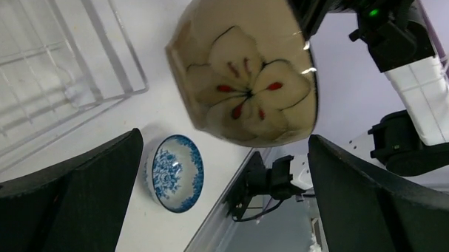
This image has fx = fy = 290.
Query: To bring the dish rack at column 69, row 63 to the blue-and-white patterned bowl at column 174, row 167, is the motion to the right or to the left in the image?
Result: Right.
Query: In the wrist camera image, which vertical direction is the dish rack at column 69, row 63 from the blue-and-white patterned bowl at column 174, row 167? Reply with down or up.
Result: Up.
